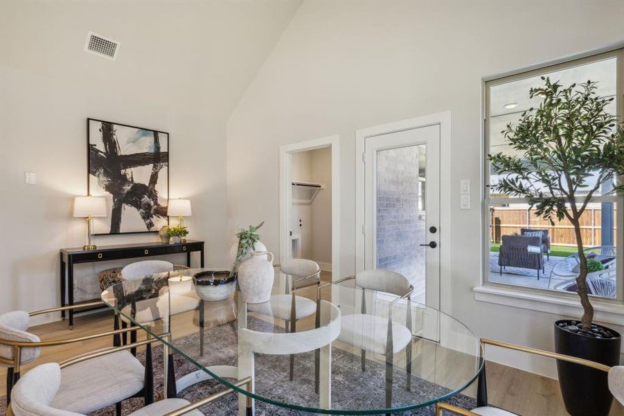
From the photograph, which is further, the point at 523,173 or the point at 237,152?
the point at 237,152

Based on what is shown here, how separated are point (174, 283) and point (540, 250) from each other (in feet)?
9.90

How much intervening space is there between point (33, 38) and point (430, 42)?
158 inches

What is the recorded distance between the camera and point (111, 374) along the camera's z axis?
1557mm

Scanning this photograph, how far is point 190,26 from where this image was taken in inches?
153

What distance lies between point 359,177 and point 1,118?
389cm

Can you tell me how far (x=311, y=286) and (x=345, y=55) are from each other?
264 cm

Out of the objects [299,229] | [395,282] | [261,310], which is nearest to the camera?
[261,310]

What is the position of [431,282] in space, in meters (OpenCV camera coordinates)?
(1.13, 0.70, 3.02)

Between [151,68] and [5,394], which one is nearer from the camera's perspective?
[5,394]

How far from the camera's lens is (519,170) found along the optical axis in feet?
7.51

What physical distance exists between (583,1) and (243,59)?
3.69 meters

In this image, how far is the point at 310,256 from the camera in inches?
272

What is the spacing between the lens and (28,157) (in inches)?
141

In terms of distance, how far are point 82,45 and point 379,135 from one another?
135 inches

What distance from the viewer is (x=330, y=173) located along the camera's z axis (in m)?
6.71

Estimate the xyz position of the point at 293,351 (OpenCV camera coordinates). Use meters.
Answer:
(-0.08, 0.62, 1.39)

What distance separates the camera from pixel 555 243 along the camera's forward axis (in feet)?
8.33

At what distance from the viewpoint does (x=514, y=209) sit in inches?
106

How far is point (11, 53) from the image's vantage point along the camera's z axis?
3332mm

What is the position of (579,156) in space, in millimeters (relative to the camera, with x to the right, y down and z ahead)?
(1669, -322, 2000)

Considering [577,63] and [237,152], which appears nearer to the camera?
[577,63]

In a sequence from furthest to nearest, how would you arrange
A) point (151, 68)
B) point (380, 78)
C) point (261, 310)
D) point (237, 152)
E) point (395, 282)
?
point (237, 152) → point (151, 68) → point (380, 78) → point (395, 282) → point (261, 310)
